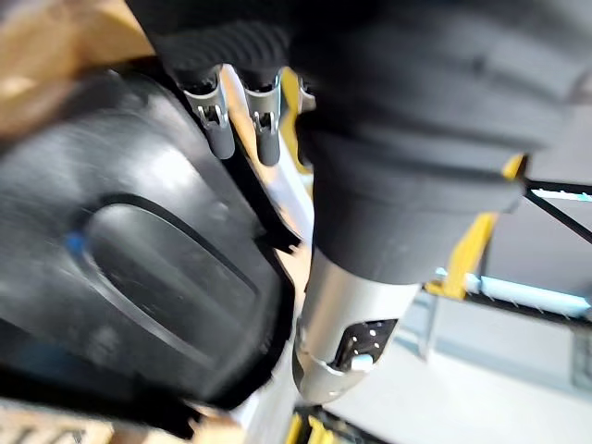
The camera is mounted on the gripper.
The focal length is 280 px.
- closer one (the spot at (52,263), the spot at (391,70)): the spot at (391,70)
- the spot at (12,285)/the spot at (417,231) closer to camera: the spot at (417,231)
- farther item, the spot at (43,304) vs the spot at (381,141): the spot at (43,304)
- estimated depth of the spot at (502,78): 4.6 cm
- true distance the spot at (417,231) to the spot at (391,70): 3.5 cm
